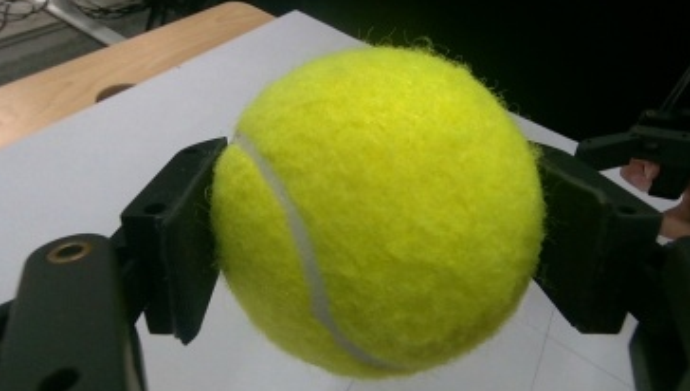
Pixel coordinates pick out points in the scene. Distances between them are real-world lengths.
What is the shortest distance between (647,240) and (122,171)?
1.032ft

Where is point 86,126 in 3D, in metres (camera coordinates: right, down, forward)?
(-0.207, -0.055, 0.323)

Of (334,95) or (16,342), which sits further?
(334,95)

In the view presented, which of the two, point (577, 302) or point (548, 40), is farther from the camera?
point (548, 40)

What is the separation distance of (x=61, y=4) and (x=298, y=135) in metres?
1.995

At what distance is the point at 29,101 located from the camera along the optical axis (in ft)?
1.188

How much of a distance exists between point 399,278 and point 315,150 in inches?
1.08

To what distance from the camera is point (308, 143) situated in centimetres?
7.6

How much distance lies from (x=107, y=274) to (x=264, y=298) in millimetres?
30

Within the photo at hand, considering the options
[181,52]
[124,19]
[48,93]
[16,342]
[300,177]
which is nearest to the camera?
[16,342]

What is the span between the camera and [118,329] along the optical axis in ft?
0.184

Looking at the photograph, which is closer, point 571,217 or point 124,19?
point 571,217

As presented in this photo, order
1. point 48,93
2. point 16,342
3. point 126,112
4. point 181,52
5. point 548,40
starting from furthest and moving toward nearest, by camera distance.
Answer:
1. point 548,40
2. point 181,52
3. point 48,93
4. point 126,112
5. point 16,342

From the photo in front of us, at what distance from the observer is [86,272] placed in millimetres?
67

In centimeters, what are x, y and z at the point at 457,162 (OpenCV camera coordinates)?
(2.0, -0.6, 7.5)

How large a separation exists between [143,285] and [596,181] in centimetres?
9.3

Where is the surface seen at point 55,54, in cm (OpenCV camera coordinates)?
(-103.6, -50.7, 145.2)

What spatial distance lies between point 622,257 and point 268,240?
0.068 m

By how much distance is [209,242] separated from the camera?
0.307 feet

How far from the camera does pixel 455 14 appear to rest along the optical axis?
986 mm

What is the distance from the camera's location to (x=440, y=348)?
0.258 ft

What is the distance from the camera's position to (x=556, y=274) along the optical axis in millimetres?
95

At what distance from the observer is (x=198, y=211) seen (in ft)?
0.286
